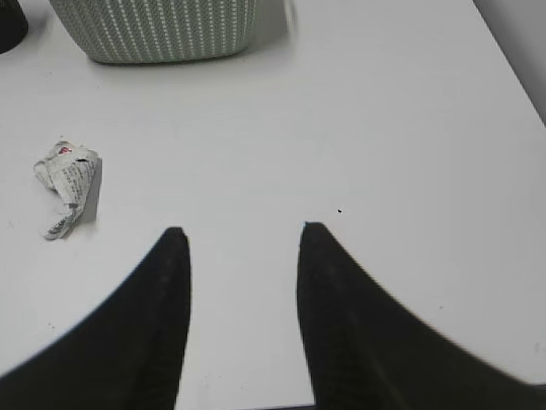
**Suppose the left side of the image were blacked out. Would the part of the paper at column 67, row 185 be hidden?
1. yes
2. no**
1

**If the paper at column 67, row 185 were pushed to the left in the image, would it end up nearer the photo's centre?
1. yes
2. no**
2

